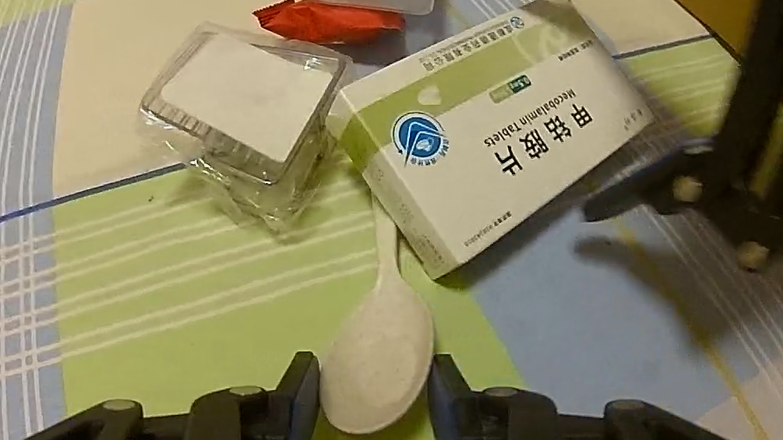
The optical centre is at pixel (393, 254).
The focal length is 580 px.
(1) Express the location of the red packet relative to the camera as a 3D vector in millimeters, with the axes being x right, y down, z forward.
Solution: (-18, -92, 251)
